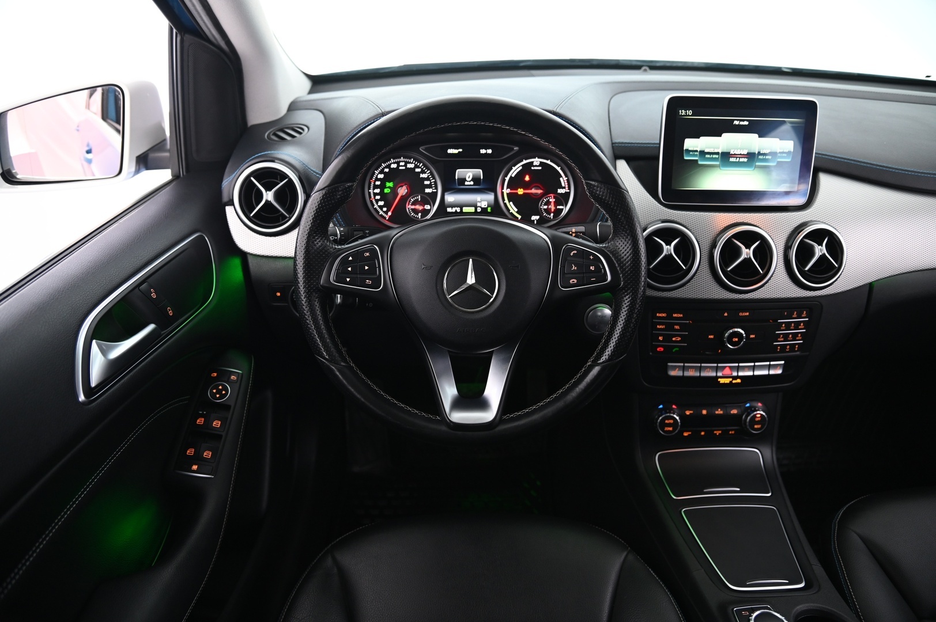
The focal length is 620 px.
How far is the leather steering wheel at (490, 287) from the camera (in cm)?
68.2
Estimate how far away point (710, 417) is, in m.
0.92
